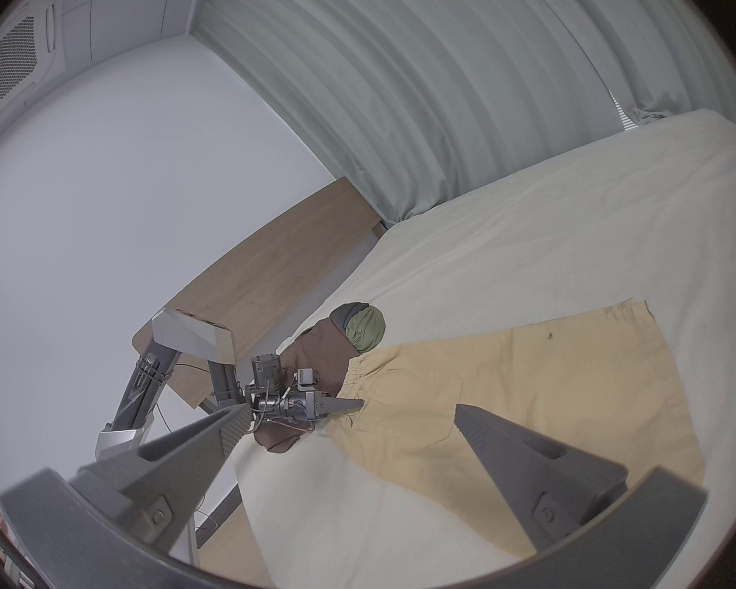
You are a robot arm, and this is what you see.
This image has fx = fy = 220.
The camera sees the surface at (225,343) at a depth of 12.9 in.
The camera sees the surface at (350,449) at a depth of 11.0 in.
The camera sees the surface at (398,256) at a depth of 35.8 in.
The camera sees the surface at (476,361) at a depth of 11.5 in.
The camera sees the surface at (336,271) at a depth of 48.2 in.
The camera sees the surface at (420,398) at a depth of 12.0 in.
